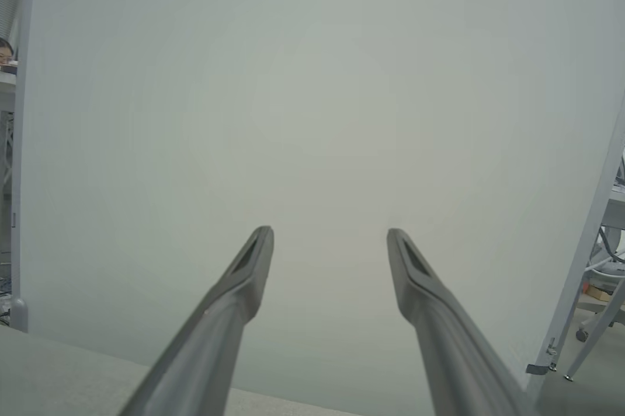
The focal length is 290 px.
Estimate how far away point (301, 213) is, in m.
0.563
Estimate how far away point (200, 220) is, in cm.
59.4
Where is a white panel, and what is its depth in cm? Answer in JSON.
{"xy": [297, 145], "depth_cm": 54.7}
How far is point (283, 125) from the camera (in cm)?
54.6
